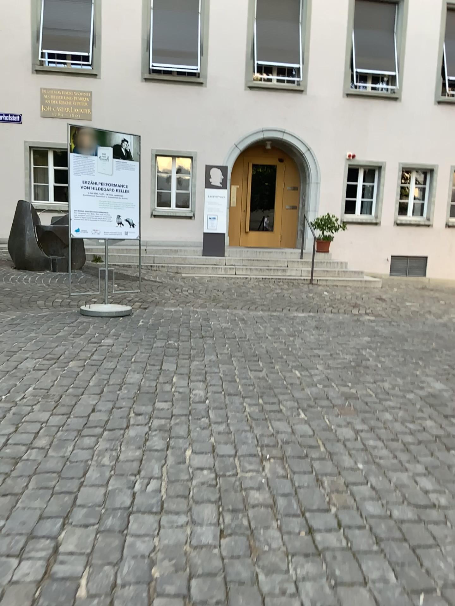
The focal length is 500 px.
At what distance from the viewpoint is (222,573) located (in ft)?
5.83

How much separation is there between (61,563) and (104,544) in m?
0.17

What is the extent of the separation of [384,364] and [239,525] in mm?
3163

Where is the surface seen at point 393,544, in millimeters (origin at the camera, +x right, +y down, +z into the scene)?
(675, 1005, 2037)

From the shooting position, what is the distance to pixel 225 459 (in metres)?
2.61

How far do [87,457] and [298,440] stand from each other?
1.19m

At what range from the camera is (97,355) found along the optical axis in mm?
4227

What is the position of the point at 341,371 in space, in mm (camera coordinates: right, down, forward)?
(1014, 666, 4449)

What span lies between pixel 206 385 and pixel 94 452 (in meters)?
1.28

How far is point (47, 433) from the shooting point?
108 inches

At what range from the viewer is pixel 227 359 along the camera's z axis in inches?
175

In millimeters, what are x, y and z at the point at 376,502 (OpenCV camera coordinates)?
(700, 958, 2346)

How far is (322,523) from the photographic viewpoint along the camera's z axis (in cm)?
213

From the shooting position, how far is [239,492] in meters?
2.31

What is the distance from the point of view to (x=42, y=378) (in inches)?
141

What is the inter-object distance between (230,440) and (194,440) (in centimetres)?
20

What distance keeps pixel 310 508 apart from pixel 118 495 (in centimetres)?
85

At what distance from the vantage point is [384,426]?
10.8 ft
